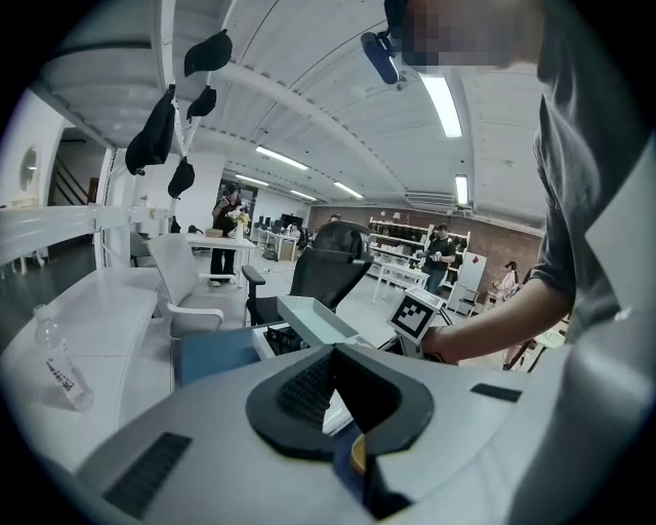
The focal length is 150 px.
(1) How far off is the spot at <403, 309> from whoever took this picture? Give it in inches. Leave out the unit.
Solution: 9.3
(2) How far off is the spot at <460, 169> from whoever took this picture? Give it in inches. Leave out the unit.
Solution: 83.1
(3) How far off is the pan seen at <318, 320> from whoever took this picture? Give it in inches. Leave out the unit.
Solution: 17.4
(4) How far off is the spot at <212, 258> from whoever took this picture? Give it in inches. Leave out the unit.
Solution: 77.6
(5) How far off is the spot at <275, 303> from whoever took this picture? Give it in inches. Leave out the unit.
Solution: 43.5
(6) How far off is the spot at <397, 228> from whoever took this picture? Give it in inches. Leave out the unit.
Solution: 167.8
